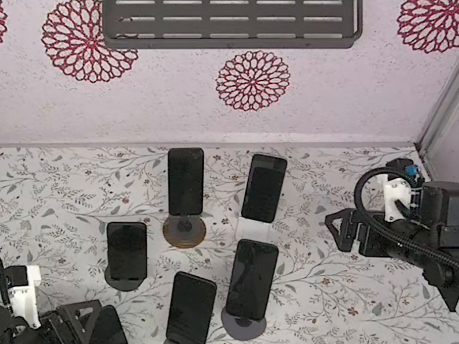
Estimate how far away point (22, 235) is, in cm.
107.5
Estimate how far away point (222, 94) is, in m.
1.181
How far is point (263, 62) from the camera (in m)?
1.114
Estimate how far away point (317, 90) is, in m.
1.173
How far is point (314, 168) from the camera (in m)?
1.204
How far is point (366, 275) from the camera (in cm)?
101.3
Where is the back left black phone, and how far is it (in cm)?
(185, 164), 96.4 cm
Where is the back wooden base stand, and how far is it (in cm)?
(181, 231), 107.4 cm
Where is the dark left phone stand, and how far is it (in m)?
(119, 277), 0.961 m
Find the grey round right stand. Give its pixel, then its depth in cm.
(240, 327), 93.7 cm
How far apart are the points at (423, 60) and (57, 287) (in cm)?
93.1
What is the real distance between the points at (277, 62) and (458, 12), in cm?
37.1
